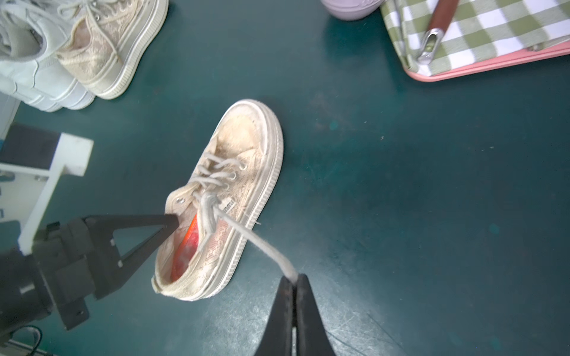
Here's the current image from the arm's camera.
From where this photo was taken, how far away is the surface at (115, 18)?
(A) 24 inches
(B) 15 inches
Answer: (B) 15 inches
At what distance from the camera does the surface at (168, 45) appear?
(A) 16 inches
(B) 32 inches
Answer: (A) 16 inches
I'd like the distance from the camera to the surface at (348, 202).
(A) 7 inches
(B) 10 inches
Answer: (B) 10 inches
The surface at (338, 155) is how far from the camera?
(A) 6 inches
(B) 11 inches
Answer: (B) 11 inches
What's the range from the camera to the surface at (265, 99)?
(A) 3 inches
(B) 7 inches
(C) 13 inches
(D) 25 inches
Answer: (C) 13 inches
